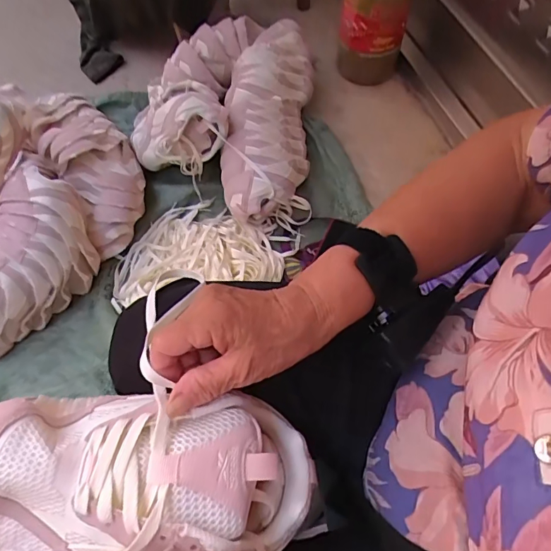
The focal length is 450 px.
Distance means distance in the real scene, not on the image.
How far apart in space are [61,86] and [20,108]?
29.0 centimetres

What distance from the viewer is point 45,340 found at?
2.668 feet

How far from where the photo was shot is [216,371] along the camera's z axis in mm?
276

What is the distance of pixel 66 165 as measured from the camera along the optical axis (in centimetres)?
81.8

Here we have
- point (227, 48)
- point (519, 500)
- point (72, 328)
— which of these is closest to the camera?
point (519, 500)

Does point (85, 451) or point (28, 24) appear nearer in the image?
point (85, 451)

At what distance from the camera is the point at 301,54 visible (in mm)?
1105

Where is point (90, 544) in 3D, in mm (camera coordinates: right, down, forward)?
(-109, 158, 262)

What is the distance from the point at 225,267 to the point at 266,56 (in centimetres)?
50.5

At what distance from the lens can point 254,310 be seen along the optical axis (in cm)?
27.8

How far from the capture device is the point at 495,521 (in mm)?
215

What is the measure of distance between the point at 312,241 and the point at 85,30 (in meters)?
0.839

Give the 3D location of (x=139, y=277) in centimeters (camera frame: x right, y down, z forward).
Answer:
(-26.4, 0.5, 86.4)

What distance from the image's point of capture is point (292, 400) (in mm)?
343

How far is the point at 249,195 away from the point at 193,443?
64.3 cm

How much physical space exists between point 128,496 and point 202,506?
42 millimetres

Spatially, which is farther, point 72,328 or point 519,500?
point 72,328

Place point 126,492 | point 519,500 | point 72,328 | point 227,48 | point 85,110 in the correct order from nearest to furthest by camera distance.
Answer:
point 519,500, point 126,492, point 72,328, point 85,110, point 227,48

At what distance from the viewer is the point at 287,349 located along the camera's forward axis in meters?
0.279

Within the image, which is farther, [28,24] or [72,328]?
[28,24]

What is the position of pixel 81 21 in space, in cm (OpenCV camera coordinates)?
(-49.9, -65.3, 114.6)

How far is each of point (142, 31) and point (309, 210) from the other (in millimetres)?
637

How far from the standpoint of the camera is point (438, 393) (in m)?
0.306
